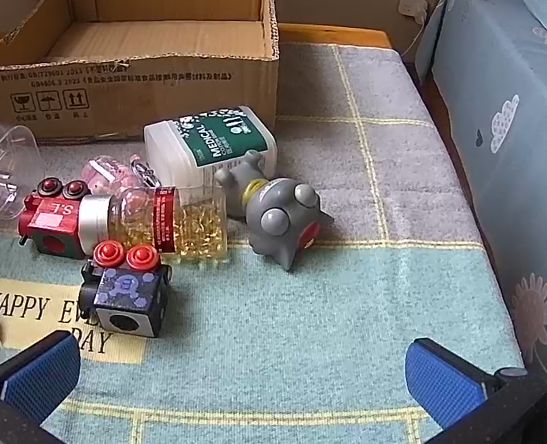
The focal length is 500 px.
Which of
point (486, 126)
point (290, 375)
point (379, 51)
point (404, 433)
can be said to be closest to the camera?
point (404, 433)

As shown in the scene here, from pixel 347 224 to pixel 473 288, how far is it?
100 millimetres

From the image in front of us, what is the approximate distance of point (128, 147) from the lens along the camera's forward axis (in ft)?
1.341

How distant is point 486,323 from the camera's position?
0.302 meters

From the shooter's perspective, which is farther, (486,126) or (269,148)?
(486,126)

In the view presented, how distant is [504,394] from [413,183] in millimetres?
326

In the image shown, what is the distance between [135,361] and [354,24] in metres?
1.468

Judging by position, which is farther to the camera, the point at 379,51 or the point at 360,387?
the point at 379,51

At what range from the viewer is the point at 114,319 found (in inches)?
10.71

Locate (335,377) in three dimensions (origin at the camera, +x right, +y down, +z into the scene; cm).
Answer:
(3.5, 8.6, 27.2)

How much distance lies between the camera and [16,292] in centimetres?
29.8

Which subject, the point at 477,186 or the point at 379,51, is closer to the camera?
the point at 379,51

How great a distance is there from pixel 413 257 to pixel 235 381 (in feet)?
0.493

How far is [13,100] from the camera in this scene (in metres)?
0.373

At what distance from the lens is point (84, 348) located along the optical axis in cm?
27.3

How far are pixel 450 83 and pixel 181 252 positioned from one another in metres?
1.089

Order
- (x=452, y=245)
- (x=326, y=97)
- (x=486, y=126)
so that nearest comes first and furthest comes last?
(x=452, y=245) < (x=326, y=97) < (x=486, y=126)

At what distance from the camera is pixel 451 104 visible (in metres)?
1.184

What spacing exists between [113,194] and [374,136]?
23.6 cm

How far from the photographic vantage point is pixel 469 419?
0.073 m

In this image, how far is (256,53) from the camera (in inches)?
20.11

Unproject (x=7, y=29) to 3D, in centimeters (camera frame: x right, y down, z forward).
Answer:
(-41.9, -30.9, 68.7)

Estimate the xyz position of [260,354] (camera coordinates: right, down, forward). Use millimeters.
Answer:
(-7, 75, 280)
